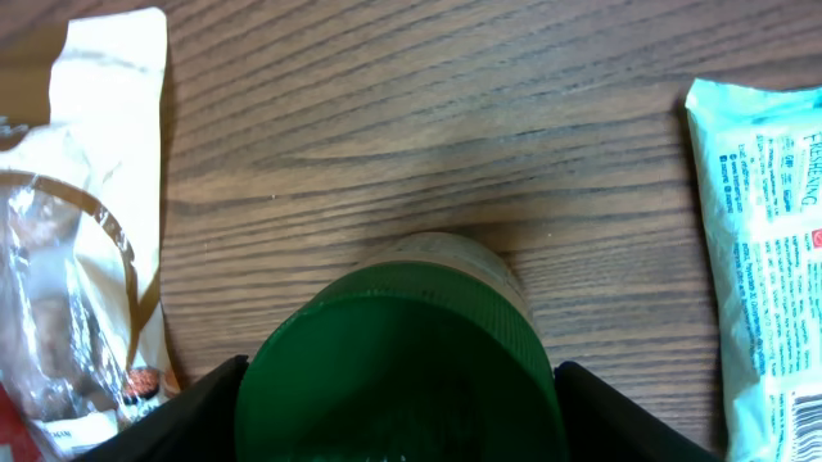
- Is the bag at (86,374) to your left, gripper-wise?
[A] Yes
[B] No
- A
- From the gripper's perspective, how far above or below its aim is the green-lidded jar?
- 19 mm up
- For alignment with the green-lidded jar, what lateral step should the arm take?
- 1 mm to the left
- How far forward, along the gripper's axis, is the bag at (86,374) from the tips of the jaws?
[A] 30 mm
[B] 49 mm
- B
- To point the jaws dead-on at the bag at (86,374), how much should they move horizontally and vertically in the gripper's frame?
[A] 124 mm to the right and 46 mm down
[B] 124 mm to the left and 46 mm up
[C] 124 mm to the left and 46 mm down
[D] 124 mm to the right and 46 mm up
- C
